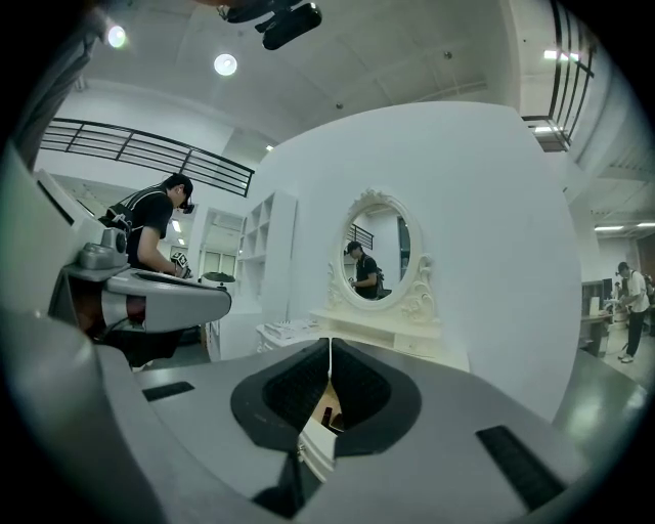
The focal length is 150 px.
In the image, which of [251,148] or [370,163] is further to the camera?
[251,148]

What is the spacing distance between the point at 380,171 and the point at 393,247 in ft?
1.748

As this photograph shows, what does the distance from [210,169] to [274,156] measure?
1572 millimetres

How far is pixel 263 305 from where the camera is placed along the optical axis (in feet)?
3.941

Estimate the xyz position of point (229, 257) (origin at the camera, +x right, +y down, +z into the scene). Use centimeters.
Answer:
(-337.6, -17.6, 466.7)

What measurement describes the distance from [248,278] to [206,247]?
411.7 centimetres

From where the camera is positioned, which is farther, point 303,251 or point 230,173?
point 230,173

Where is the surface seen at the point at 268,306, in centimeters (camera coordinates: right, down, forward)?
(-52.1, 37.2, 123.1)

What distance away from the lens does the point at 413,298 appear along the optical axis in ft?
2.151

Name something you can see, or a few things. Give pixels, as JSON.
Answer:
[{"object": "drawer", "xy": [316, 436]}]

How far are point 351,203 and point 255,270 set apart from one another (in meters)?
1.344

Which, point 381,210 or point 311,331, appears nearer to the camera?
point 311,331

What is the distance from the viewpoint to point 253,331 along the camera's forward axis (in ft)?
3.649

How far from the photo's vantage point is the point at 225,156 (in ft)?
9.780

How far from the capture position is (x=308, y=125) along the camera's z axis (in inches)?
158.71

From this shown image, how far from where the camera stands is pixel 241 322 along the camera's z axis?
3.443ft

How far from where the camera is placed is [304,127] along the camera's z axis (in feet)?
13.474

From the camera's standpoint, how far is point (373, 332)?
69.6 centimetres
